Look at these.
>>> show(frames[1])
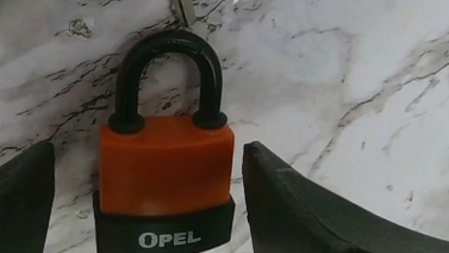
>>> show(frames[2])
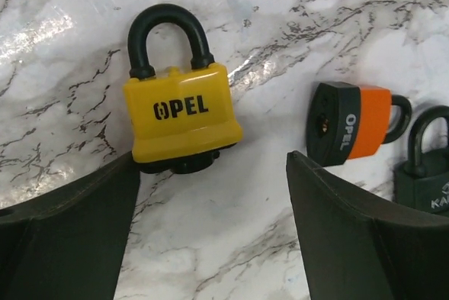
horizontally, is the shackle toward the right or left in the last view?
Left
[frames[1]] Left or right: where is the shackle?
Left
